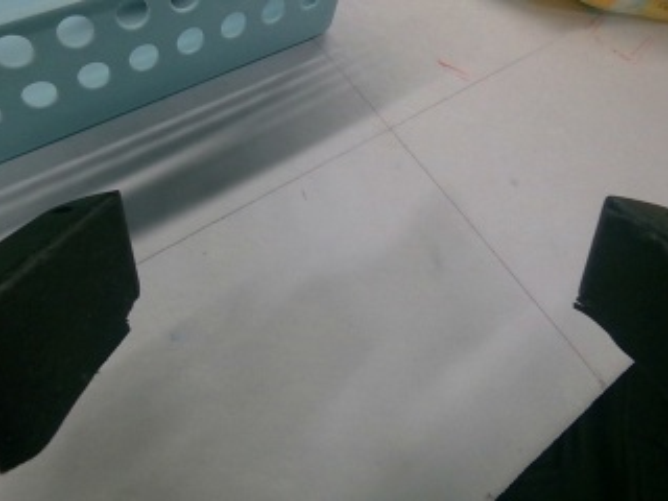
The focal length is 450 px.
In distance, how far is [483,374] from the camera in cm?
13.4

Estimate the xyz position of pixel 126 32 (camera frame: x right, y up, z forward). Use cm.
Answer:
(-5.6, 5.9, 12.1)

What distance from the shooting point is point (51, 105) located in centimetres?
12.7

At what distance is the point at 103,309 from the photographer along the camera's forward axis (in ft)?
0.25

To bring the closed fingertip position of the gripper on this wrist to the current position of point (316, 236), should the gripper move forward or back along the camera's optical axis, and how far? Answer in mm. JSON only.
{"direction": "forward", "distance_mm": 36}

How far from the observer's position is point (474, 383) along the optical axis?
0.436 ft

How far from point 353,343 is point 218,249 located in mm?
49

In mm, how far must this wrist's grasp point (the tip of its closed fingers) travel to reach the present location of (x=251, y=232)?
44

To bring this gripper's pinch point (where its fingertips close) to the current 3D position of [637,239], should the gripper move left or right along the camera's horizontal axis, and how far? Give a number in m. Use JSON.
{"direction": "right", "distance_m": 0.046}

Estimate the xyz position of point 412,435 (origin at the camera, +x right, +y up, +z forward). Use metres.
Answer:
(0.021, -0.051, 0.124)

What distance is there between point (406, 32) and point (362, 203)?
0.277ft

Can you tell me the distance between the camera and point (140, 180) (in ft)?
0.47

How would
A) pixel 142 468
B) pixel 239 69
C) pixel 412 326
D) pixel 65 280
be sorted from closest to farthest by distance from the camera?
pixel 65 280, pixel 142 468, pixel 412 326, pixel 239 69

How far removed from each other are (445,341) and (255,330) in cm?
5.6

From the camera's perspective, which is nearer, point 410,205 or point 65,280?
point 65,280

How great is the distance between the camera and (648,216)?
7.4 cm

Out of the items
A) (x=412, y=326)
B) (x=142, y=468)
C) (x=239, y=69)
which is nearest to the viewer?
(x=142, y=468)

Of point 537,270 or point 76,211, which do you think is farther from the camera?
point 537,270

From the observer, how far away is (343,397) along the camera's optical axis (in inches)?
4.94

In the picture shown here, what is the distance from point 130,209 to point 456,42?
0.473 ft

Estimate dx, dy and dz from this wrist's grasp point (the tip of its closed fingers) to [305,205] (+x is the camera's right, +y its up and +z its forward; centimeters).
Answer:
(-1.2, 1.0, 4.0)

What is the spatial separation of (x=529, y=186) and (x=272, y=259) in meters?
0.10

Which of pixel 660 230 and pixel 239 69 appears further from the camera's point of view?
pixel 239 69

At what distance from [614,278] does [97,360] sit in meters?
0.09

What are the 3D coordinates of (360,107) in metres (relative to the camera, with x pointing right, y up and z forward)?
(0.010, 0.053, 0.167)

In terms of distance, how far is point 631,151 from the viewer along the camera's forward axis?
17.9 centimetres

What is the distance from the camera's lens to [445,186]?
15.9 centimetres
